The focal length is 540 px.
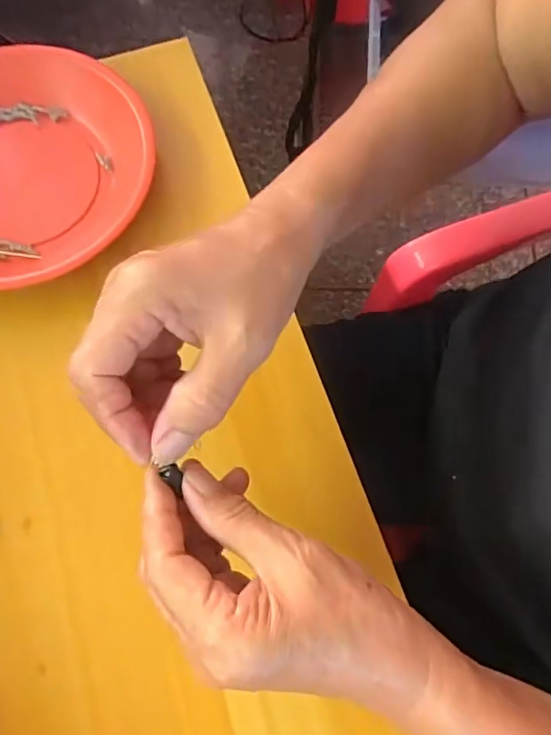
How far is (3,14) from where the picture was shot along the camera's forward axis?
1108 mm

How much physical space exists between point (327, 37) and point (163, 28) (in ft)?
2.173

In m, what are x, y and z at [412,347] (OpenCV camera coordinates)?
(0.125, -0.016, 0.503)

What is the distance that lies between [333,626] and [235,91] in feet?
3.694

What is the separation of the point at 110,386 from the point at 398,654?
0.517ft

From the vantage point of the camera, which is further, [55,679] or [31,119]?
[31,119]

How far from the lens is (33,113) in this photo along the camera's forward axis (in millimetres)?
418

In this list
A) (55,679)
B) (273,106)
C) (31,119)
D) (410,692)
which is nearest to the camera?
(410,692)

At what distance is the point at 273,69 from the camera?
3.632ft

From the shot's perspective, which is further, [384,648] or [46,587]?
[46,587]

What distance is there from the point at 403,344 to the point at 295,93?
75.2 centimetres

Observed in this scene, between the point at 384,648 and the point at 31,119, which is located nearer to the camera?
the point at 384,648

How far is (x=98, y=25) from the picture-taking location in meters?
1.156

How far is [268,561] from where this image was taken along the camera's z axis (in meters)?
0.218

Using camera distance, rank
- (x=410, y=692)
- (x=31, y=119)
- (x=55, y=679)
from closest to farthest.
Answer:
(x=410, y=692)
(x=55, y=679)
(x=31, y=119)

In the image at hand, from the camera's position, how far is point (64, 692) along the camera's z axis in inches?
11.02

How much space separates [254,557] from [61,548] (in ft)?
0.499

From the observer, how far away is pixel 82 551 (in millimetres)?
311

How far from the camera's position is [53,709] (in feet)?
0.908

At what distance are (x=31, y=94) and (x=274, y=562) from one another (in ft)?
1.281

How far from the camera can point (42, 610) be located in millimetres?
299

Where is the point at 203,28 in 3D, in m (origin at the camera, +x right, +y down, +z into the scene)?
(-0.155, -0.713, 1.185)

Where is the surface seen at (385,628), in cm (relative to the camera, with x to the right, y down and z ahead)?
(4.4, 10.6, 21.6)
